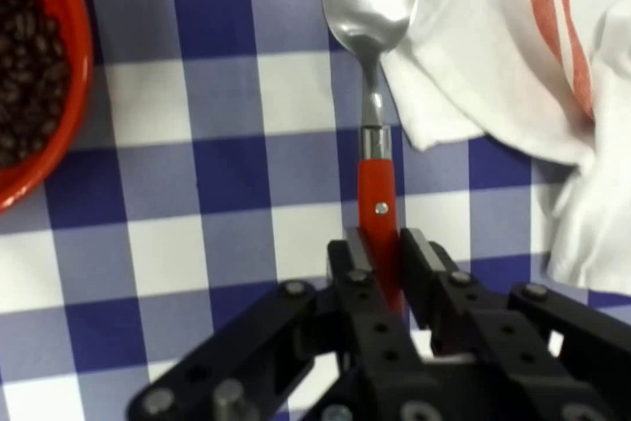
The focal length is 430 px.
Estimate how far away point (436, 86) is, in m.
0.241
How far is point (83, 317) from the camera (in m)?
0.242
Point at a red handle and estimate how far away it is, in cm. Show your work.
Location: (378, 217)
Opposite edges: (365, 238), (397, 236)
Apparent span = sqrt((397 - 365)^2 + (238 - 236)^2) = 32 px
Physical span ≈ 1.2 cm
Distance = focal length * physical span / apparent span = 430 * 1.2 / 32 = 16.1 cm
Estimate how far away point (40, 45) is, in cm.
20.3
